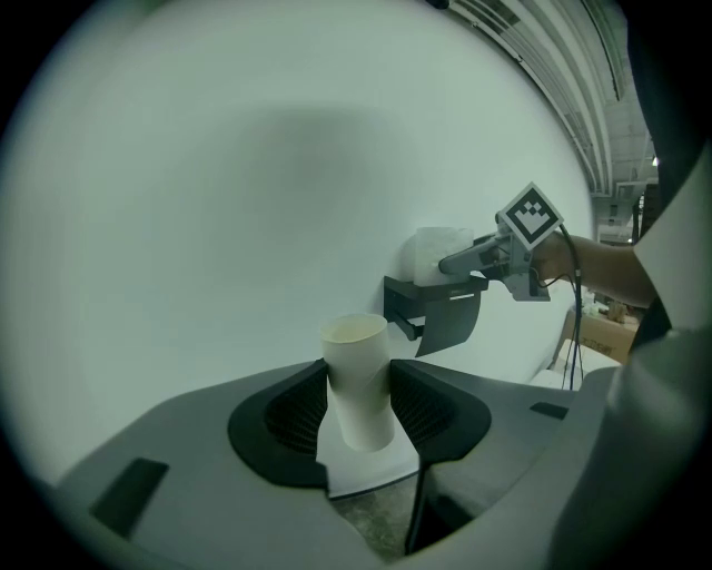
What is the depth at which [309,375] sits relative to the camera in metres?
0.073

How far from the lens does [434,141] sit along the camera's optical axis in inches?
11.34

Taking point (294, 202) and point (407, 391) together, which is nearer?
point (407, 391)

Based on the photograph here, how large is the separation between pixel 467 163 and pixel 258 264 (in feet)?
1.700

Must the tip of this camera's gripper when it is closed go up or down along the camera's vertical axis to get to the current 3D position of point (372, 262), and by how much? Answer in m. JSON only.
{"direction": "up", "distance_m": 0.092}

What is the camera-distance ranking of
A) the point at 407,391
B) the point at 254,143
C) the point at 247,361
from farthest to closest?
the point at 247,361 > the point at 254,143 > the point at 407,391

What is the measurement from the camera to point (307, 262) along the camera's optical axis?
266 millimetres

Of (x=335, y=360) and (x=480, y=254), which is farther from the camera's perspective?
(x=480, y=254)

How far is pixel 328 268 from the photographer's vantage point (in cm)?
27.8

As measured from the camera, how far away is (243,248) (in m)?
0.233

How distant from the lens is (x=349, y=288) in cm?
29.5

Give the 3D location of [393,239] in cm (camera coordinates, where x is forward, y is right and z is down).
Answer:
(30.2, 6.8, -8.1)

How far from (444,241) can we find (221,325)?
40.3cm

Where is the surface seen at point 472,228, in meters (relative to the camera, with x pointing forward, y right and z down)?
(0.356, 0.285, -0.135)

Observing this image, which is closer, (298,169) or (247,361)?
(298,169)

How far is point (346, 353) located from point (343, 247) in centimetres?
21.9

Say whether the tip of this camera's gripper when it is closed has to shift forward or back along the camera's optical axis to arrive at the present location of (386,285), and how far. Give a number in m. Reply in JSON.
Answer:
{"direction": "forward", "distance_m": 0.195}

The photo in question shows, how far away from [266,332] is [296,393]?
0.245 metres

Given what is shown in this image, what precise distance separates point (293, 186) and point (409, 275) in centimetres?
26.5

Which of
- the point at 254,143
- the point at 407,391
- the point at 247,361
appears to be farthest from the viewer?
the point at 247,361

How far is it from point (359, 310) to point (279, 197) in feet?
0.775

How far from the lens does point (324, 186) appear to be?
0.251m

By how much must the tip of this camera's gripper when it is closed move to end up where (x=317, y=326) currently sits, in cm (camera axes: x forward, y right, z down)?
(18.0, -7.7, 2.4)

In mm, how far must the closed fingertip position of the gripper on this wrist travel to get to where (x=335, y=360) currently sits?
32

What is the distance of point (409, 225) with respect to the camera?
1.006 ft

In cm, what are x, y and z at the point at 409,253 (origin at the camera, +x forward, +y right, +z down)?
(31.7, 10.4, -5.9)

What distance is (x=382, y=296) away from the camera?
1.040 ft
